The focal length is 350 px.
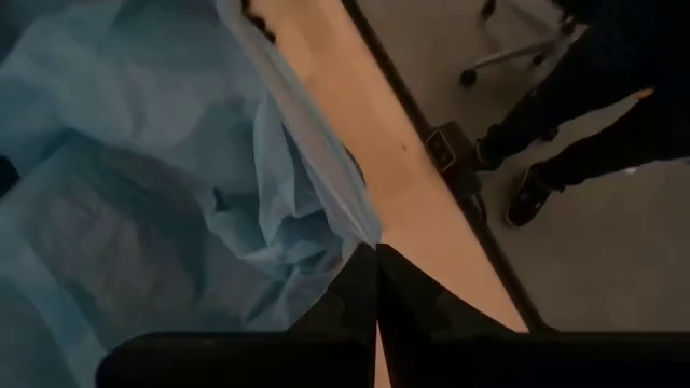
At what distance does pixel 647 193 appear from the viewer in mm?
1434

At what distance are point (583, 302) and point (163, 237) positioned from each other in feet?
4.895

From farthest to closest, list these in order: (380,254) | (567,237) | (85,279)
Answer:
(567,237)
(85,279)
(380,254)

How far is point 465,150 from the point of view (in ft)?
1.284

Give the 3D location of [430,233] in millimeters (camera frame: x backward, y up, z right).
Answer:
(-414, -43, 99)

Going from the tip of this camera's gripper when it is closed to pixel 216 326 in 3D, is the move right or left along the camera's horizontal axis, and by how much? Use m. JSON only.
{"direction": "left", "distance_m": 0.110}

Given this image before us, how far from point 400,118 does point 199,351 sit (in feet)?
1.437

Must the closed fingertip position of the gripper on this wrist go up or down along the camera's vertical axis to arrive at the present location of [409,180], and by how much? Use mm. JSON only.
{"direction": "up", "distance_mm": 39}

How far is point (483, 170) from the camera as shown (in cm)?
132.1

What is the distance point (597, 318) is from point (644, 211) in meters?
0.503

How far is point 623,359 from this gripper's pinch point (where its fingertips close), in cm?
7.6

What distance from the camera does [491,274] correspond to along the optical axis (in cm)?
40.5

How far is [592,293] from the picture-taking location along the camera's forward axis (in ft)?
4.278

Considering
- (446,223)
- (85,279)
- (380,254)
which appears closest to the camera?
(380,254)

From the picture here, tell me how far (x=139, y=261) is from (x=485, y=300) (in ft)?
1.152

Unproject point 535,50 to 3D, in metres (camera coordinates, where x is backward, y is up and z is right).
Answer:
(-1.397, 0.593, 0.760)

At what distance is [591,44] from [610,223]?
943 millimetres

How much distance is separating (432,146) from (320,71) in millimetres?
177

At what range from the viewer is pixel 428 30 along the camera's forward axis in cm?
152.2

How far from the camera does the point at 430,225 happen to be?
41.6 cm

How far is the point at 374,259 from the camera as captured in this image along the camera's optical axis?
9.2 centimetres

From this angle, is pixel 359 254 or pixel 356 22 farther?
pixel 356 22

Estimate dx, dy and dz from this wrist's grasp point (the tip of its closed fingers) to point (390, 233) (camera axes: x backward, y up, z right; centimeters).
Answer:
(-30.2, -2.4, 4.1)

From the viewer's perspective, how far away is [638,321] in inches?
50.80

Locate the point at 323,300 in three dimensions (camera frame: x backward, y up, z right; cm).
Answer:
(-6.9, -2.0, -0.5)

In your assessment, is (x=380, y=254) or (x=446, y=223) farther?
(x=446, y=223)

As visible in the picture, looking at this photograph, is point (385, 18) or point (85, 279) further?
point (385, 18)
